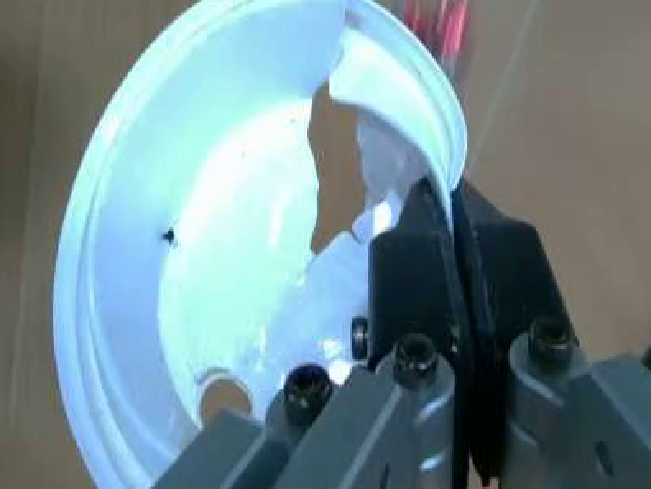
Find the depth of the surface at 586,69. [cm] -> 53.5 cm
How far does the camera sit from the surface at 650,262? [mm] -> 402 mm
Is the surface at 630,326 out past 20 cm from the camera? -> yes
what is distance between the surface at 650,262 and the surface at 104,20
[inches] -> 23.4 in
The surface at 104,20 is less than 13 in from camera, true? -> no
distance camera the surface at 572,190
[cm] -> 44.6 cm
